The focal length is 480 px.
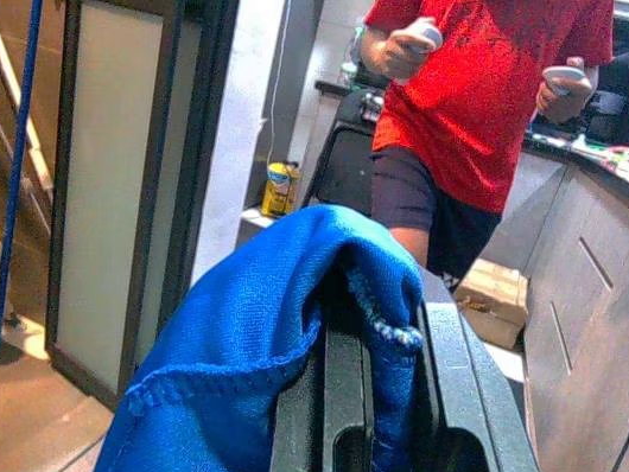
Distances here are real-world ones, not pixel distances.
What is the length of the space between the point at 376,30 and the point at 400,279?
108.8cm

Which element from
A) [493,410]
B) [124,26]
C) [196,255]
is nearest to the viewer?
[493,410]

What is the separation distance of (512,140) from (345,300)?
3.361 feet

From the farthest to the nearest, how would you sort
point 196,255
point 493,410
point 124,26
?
point 196,255 → point 124,26 → point 493,410

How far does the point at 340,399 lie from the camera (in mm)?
70

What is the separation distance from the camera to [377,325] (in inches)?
3.06

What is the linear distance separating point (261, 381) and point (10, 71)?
1418 millimetres

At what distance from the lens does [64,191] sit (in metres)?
1.07

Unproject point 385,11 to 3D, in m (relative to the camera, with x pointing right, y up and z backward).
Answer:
(0.156, 0.498, -1.030)

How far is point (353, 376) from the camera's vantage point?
0.07 metres

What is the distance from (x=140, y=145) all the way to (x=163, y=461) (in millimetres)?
947

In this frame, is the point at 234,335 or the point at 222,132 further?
the point at 222,132

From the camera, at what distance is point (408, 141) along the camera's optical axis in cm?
103.2

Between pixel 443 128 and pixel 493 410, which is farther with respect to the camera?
pixel 443 128

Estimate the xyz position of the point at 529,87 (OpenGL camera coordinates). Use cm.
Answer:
(43.6, 30.1, -94.0)

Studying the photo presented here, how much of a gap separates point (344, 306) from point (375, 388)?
0.01 metres

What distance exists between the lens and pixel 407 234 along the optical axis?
968mm

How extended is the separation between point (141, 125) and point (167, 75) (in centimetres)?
11.7

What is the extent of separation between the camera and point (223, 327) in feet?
0.26

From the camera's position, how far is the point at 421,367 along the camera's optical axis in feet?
0.25

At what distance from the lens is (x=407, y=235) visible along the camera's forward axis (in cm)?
96.7

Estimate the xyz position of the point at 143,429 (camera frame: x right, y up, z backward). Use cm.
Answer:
(-2.8, -3.2, -8.0)

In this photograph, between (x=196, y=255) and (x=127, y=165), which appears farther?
(x=196, y=255)
